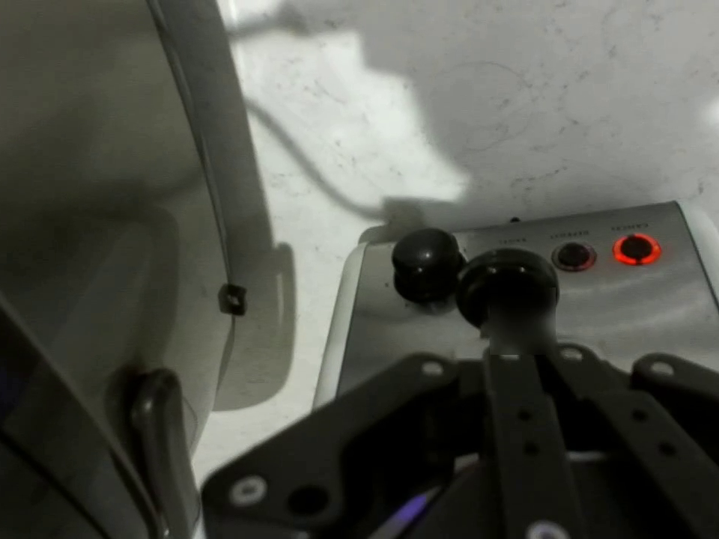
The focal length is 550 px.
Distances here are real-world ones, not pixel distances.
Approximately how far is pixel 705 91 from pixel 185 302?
20.7 centimetres

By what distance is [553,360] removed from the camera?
0.400ft

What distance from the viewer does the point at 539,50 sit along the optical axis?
19.5 centimetres

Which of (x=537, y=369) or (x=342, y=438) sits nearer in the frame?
(x=342, y=438)

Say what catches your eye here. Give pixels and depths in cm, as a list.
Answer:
- black dial [425, 261]: 20.0 cm
- round black lever knob [507, 273]: 16.1 cm

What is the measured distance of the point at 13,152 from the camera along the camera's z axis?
11.7cm

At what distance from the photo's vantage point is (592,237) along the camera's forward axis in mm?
203

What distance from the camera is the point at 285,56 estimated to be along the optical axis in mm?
212

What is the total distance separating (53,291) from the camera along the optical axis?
5.19 inches

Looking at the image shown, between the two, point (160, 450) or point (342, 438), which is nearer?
point (342, 438)

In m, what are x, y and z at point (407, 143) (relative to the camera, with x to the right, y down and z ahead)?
(0.021, -0.053, 0.232)

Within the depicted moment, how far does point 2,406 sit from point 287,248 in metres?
0.18

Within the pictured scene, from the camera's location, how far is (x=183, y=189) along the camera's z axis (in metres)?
0.19

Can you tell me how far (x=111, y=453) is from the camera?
0.530 ft

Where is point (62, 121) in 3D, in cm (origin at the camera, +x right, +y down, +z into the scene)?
(-6.7, -3.4, 13.1)

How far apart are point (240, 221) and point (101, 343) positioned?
13.7 centimetres

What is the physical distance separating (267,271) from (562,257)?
0.537 ft

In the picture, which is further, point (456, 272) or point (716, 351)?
point (456, 272)
